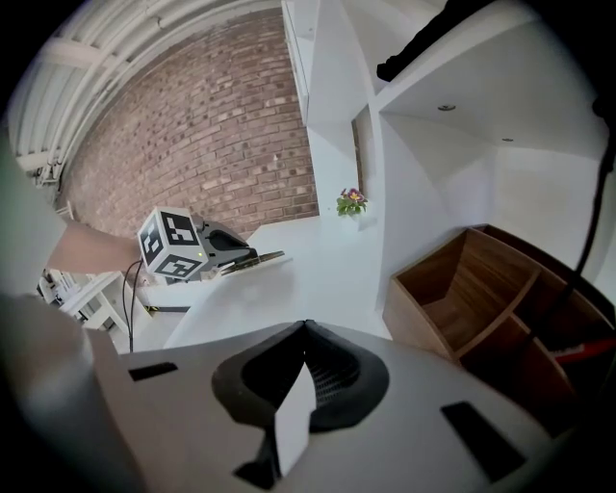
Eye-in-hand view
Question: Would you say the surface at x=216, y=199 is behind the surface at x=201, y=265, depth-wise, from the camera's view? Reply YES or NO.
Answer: YES

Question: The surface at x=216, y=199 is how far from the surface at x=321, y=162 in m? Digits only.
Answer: 0.728

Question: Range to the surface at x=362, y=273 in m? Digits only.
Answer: 0.292

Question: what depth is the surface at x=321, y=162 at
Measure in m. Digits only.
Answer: 0.691

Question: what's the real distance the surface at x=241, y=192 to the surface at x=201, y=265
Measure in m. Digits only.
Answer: 0.830

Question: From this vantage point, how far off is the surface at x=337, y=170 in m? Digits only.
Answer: 0.712

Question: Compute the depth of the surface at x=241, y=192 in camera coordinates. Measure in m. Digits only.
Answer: 0.860

